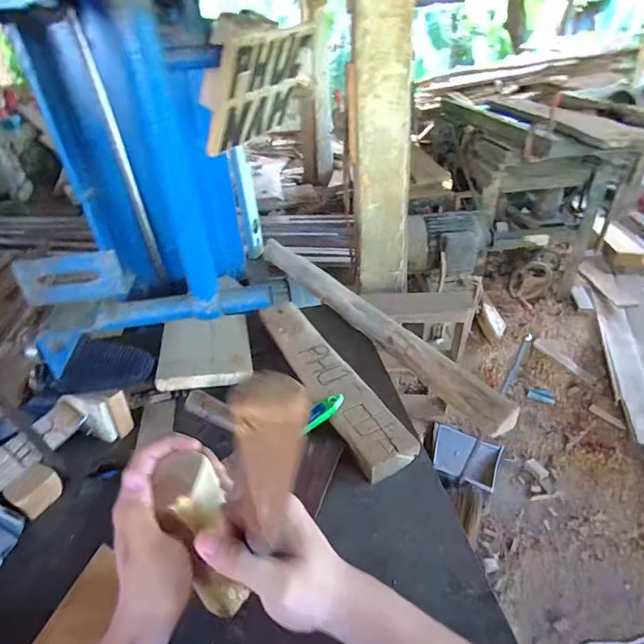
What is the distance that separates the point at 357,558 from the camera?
17.20 inches

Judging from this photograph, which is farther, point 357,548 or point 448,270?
point 448,270

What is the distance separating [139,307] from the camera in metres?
0.42

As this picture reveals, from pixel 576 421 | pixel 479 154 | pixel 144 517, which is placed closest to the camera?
pixel 144 517

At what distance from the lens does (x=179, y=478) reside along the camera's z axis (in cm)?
32.3

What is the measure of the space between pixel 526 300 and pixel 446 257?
0.78 m

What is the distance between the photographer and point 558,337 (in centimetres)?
185.2

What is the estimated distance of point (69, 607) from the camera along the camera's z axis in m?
0.38

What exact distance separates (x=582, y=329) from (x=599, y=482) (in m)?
0.76

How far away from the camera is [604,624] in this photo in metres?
1.02

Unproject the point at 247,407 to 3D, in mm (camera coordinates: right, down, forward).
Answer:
(-31, 36, 170)

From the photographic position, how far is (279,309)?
0.77 meters

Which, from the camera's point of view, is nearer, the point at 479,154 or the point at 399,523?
the point at 399,523

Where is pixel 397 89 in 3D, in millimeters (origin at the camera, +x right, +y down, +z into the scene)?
(193, -595, 1046)

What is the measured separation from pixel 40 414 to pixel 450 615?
1.725 feet

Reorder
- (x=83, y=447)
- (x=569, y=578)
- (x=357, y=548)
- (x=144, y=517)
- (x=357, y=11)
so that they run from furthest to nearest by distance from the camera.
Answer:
(x=569, y=578) > (x=357, y=11) > (x=83, y=447) > (x=357, y=548) > (x=144, y=517)

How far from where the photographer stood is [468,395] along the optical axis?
58.3 centimetres

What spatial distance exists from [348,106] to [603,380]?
1457 mm

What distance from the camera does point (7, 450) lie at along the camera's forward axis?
50.2cm

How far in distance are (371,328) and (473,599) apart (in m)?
0.44

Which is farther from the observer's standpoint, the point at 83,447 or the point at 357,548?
the point at 83,447

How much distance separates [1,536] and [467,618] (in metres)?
0.51

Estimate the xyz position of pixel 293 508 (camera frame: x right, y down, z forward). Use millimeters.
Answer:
(-21, 137, 301)
